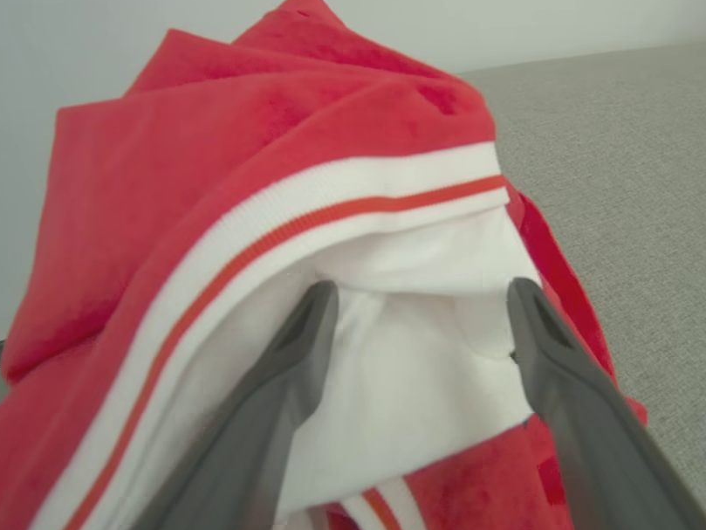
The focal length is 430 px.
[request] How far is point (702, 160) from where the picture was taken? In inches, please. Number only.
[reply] 12.5
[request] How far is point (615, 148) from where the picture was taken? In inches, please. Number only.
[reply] 12.8
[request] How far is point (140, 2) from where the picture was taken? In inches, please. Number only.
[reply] 13.6
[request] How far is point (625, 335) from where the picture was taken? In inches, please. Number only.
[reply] 8.8
